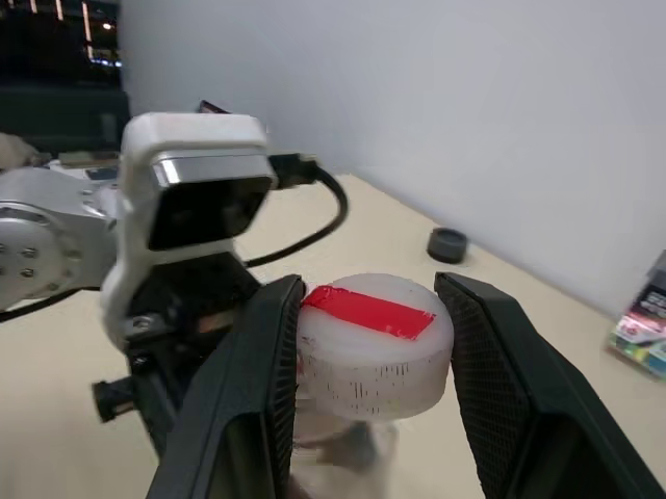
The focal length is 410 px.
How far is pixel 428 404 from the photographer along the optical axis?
8.7 centimetres

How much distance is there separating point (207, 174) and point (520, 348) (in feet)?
0.327

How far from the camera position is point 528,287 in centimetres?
61.6

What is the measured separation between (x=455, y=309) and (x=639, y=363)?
1.777 feet

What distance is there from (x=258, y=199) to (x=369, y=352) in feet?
0.283

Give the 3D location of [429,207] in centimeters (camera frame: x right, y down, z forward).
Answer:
(19.3, -8.0, 77.4)

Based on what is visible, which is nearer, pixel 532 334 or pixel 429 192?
pixel 532 334

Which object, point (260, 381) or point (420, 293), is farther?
point (420, 293)

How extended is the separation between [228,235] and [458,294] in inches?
4.11

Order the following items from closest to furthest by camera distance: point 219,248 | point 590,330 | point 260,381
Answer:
1. point 260,381
2. point 219,248
3. point 590,330

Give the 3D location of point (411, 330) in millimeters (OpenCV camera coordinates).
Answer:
(17, 17, 84)

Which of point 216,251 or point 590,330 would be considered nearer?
point 216,251

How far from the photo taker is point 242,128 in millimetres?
143

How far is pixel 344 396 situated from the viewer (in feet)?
0.287

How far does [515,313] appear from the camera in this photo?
7.5 centimetres

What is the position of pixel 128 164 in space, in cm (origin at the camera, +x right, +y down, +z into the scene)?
(-6.3, -2.7, 12.9)

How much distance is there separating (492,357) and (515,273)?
634mm

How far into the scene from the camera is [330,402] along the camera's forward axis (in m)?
0.094

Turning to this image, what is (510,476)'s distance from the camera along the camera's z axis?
6.5 centimetres

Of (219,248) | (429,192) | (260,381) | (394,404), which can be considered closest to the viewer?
(260,381)

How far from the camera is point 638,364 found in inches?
19.84

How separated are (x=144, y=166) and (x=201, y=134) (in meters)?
0.020

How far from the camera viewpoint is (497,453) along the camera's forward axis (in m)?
0.067
